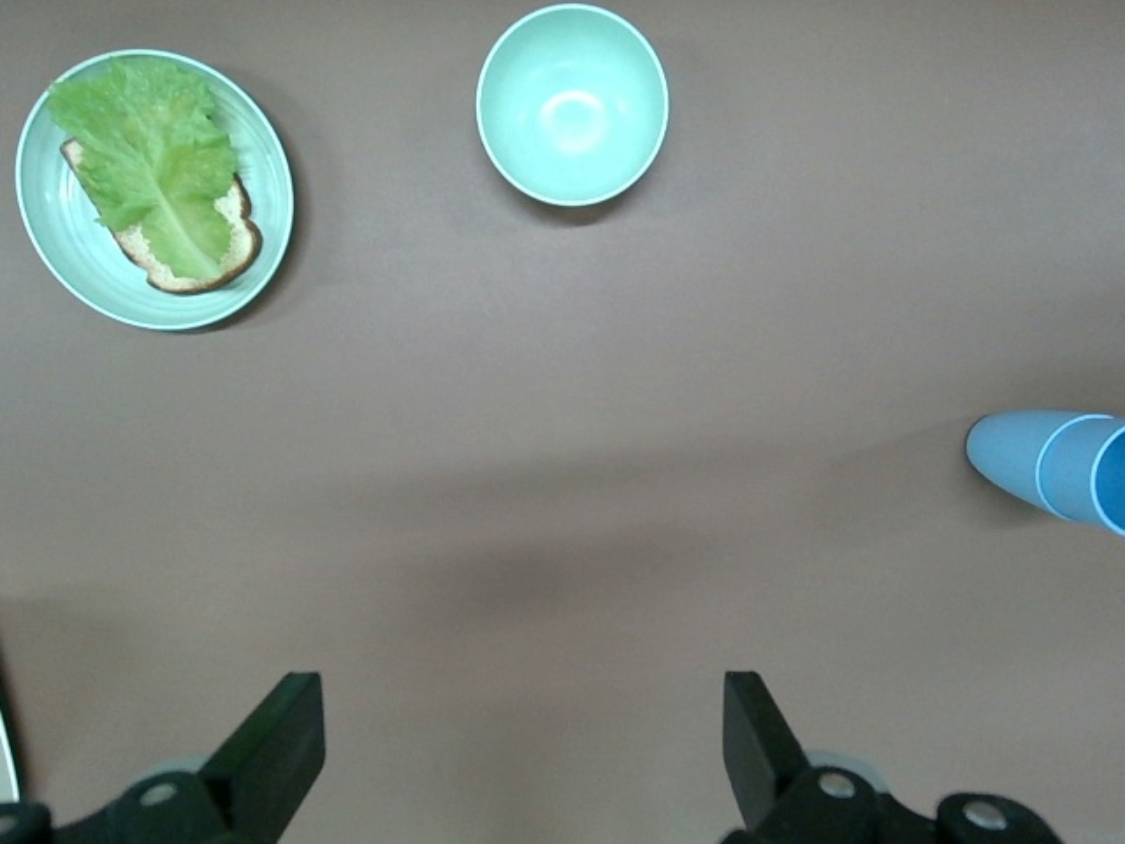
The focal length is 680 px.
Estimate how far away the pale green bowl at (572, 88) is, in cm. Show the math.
Actual size ≈ 13.5 cm
Edge pixels: (477, 104), (667, 104)
Size in pixels = 667 − 477 = 190 px
Depth = focal length × actual size / size in pixels = 680 × 13.5 / 190 = 48.3 cm
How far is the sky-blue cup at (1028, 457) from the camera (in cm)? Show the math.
Actual size ≈ 7.1 cm
Edge pixels: (1016, 495), (1044, 409)
Size in pixels = √((1044 − 1016)² + (495 − 409)²) = 90 px
Depth = focal length × actual size / size in pixels = 680 × 7.1 / 90 = 53.6 cm
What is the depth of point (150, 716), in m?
0.586
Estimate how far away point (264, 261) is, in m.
0.521
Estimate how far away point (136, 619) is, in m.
0.572
